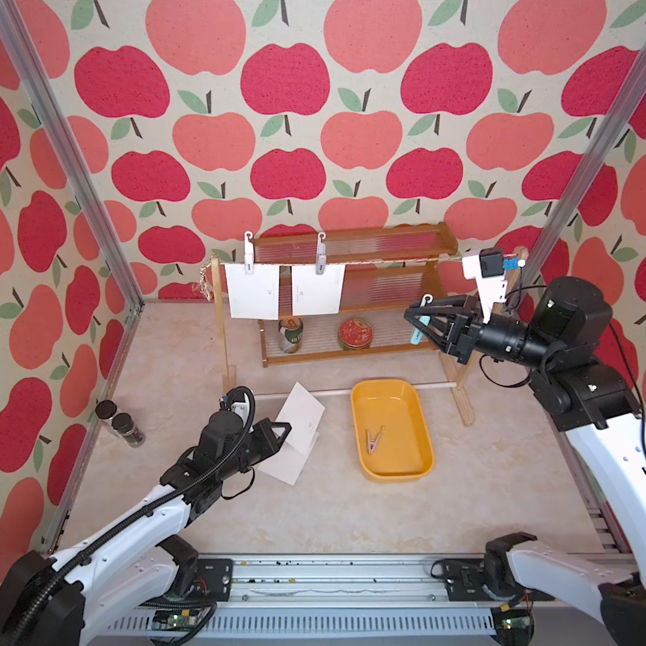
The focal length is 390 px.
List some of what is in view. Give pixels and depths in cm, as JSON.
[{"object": "pink clothespin", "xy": [371, 445], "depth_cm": 91.5}, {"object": "aluminium base rail", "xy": [273, 594], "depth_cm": 74.2}, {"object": "red lid tin", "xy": [354, 333], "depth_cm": 110.2}, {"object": "yellow plastic tray", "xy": [393, 437], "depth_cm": 93.3}]
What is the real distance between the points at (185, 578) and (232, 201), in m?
0.834
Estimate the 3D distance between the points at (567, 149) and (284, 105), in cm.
66.2
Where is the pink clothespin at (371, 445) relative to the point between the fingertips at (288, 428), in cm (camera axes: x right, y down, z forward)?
18.8, 6.0, 9.1
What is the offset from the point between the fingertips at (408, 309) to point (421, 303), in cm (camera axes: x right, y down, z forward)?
1.6, -0.9, -0.9
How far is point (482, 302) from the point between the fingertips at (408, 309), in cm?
10.6
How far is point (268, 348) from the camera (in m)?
1.121
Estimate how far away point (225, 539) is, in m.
0.810
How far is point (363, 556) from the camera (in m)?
0.792
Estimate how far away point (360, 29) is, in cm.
76.3
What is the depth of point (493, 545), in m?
0.677
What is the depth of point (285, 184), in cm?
98.8
